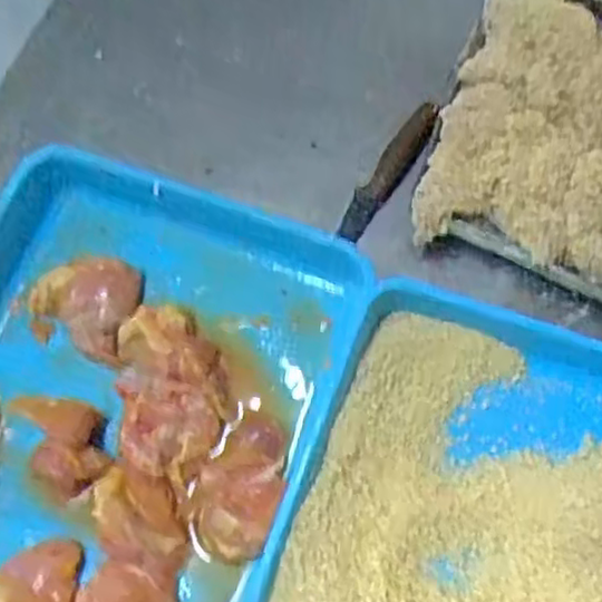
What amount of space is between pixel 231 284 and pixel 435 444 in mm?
224

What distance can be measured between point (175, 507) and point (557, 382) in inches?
12.78

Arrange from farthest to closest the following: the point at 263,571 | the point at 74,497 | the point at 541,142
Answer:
the point at 541,142
the point at 74,497
the point at 263,571

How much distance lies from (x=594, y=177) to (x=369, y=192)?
0.198 metres

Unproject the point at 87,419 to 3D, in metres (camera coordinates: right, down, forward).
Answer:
(-0.161, 0.095, 0.634)

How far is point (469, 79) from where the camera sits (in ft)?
2.321

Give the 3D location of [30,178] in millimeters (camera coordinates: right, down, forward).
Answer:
(-206, -90, 690)

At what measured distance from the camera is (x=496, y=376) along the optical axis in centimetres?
62.4

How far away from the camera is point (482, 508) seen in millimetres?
582

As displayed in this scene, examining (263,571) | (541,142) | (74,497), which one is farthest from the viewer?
(541,142)

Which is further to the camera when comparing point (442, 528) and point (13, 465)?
point (13, 465)

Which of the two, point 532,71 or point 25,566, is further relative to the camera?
point 532,71

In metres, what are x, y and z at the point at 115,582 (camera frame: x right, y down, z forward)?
(-0.139, 0.215, 0.599)

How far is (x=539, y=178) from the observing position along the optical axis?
665mm

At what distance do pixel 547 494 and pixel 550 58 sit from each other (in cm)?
39.6

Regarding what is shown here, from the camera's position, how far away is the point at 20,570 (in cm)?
60.5

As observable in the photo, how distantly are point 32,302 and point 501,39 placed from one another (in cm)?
46.6

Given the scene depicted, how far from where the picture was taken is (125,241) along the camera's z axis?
0.709 meters

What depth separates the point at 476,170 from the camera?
666 mm

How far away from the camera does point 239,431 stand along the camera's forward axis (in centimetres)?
63.1

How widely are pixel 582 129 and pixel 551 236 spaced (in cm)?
11.5

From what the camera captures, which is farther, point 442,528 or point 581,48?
point 581,48

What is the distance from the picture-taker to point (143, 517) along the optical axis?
0.607m
